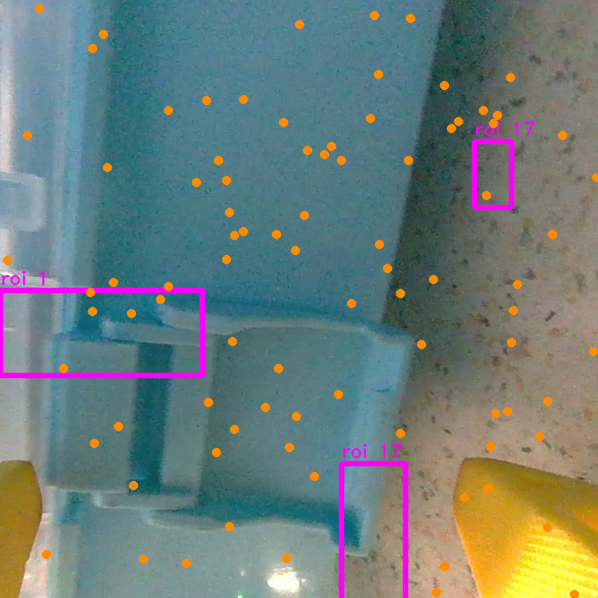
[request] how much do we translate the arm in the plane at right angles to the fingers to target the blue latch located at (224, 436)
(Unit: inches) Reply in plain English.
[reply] The in-plane displacement between the gripper axis and the blue latch located at (224, 436) amounts to 0.2 in left and 0.4 in up.
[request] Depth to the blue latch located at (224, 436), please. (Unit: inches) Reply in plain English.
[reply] Judging by eye, the blue latch located at (224, 436) is 3.6 in from the camera.
